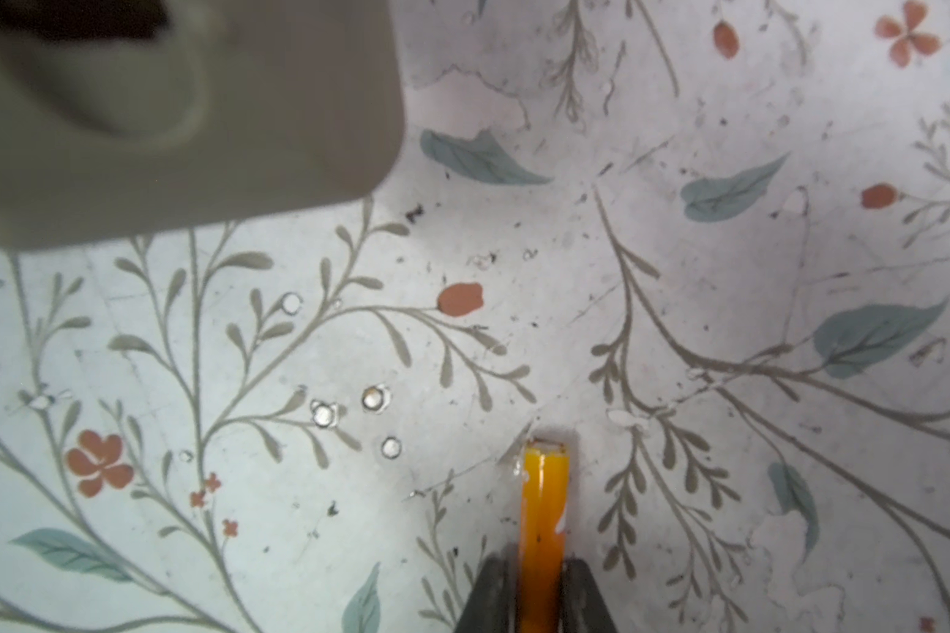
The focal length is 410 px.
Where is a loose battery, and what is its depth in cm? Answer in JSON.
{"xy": [542, 501], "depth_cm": 9.0}
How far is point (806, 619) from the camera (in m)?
0.096
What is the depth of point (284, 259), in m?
0.099
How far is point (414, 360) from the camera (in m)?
0.098
